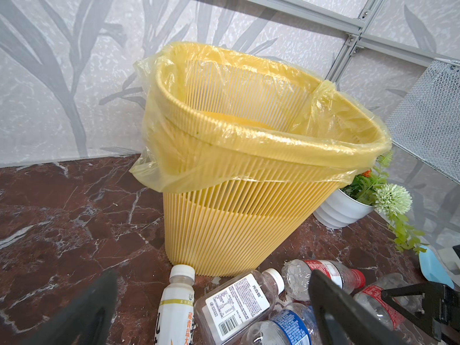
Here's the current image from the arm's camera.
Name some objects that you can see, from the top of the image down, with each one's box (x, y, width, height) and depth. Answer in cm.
1. yellow trash can: [130, 43, 261, 233]; 15.0 cm
2. green plant: [342, 151, 84, 103]; 42.3 cm
3. white flower pot: [313, 189, 61, 40]; 45.3 cm
4. clear plastic bottle: [282, 259, 83, 42]; 33.6 cm
5. white plastic bottle: [154, 264, 41, 81]; 25.0 cm
6. white plastic bottle: [195, 268, 89, 77]; 28.4 cm
7. white plastic bottle: [241, 303, 81, 42]; 27.5 cm

